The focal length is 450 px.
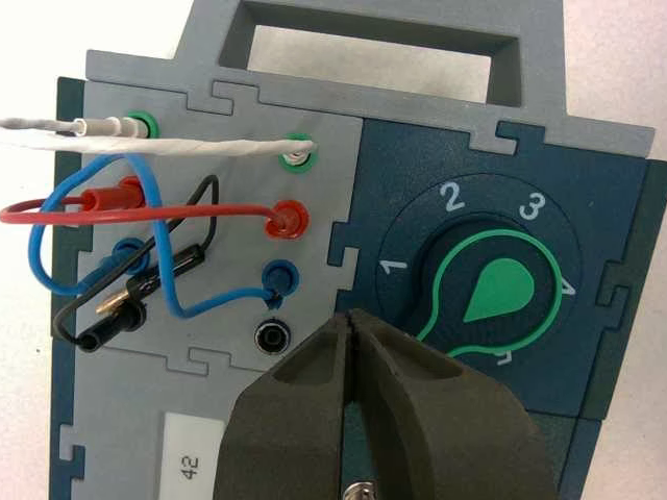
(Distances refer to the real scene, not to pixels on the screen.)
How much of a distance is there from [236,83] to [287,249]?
2.38 inches

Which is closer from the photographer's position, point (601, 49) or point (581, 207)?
point (581, 207)

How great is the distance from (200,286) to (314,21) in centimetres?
10.5

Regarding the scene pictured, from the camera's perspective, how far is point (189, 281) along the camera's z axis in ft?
0.551

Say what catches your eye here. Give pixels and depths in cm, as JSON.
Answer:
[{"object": "black socket", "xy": [271, 336], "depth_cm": 17.1}, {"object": "knob", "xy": [492, 292], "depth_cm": 14.5}]

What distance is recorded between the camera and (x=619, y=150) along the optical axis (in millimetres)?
158

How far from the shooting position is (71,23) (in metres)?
0.231

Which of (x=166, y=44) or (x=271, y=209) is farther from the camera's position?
(x=166, y=44)

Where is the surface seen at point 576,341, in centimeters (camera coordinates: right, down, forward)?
(9.1, 3.4, 17.0)

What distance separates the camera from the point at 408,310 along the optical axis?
0.169 metres

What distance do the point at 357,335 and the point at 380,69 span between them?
167 mm

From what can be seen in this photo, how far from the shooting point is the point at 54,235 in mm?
166

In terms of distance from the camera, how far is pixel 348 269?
0.166 metres

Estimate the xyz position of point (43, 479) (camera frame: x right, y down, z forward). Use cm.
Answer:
(-18.9, 15.0, 28.4)

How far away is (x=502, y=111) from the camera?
156mm

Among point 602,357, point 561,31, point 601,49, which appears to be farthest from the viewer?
point 601,49

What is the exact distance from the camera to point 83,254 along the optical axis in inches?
6.55
